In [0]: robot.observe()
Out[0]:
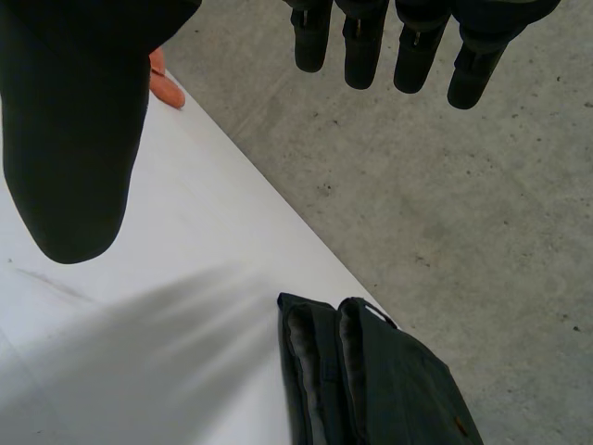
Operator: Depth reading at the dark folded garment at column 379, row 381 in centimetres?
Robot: About 25.3 cm.
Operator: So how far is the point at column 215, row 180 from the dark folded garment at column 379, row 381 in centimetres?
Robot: About 34.9 cm.
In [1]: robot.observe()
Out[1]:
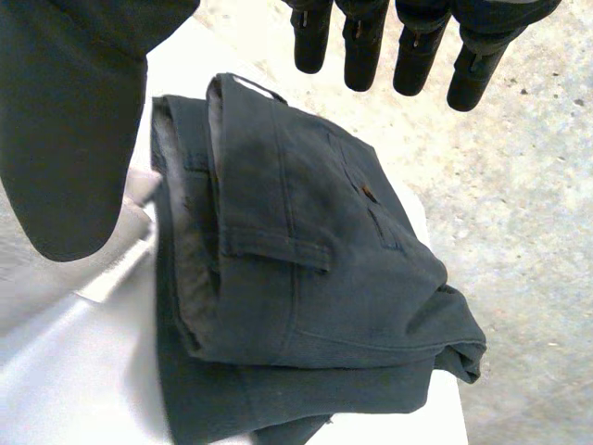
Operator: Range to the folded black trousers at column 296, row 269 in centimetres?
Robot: About 17.2 cm.
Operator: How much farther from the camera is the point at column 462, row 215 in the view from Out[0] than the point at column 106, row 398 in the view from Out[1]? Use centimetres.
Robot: 45.7 cm.
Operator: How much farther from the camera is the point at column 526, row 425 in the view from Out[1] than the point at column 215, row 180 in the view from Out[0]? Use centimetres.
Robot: 37.5 cm.
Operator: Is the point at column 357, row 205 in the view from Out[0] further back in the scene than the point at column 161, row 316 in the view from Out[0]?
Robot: Yep.
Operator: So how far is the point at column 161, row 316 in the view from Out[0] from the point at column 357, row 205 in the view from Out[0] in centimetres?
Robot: About 46.9 cm.
